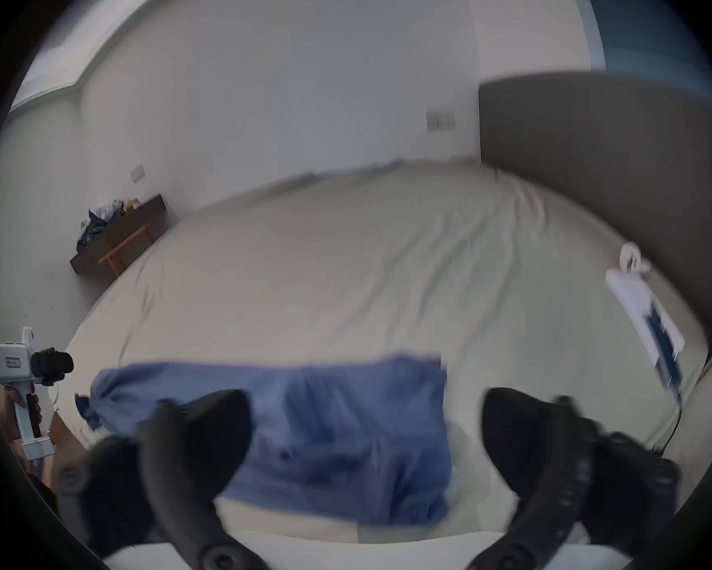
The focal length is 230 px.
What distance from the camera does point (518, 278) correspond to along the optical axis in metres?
0.340

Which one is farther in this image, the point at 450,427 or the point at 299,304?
the point at 299,304

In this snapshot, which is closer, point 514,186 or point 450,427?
point 450,427

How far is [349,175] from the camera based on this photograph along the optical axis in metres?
1.123

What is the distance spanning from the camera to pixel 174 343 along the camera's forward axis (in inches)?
13.85

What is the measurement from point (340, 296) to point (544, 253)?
0.434 metres

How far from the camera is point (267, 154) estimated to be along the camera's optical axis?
119.4cm

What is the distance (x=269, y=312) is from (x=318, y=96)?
1255 mm

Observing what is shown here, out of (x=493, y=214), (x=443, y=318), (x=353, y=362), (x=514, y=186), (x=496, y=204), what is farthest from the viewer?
(x=514, y=186)

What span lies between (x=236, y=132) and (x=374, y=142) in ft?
2.780

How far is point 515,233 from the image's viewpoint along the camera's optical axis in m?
0.454

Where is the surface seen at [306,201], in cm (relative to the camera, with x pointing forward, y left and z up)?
(86.1, 19.7, 33.0)

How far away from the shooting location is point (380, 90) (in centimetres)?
97.6

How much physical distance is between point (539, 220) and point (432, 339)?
1.673 feet

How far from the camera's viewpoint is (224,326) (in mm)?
373

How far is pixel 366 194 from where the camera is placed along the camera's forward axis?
0.805 meters

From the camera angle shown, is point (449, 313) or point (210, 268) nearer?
point (449, 313)

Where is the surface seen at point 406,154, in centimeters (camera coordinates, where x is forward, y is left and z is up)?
(121.2, -29.2, 77.7)

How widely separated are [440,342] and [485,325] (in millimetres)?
73

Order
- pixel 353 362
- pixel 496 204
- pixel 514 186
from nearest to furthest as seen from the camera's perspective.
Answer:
pixel 353 362 → pixel 496 204 → pixel 514 186

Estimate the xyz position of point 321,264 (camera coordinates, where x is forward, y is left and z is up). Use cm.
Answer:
(47.4, 7.1, 4.2)

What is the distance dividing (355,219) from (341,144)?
2.754ft

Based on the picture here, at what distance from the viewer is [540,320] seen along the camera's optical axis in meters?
0.264
